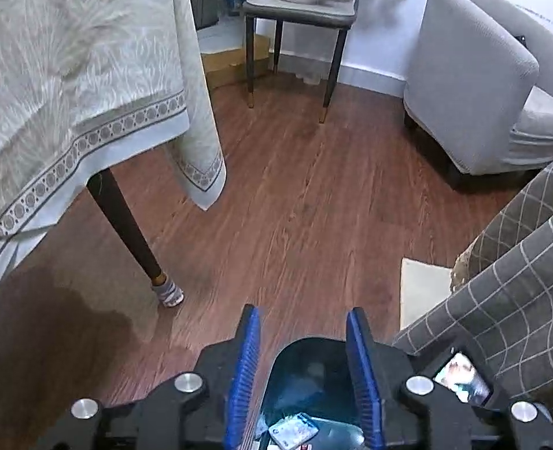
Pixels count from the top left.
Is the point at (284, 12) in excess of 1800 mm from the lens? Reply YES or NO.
NO
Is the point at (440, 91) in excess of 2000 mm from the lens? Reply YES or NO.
NO
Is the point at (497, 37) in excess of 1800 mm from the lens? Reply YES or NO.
NO
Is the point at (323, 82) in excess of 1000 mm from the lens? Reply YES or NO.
YES
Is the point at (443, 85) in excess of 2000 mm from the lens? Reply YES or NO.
NO
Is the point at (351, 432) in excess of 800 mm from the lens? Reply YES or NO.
NO
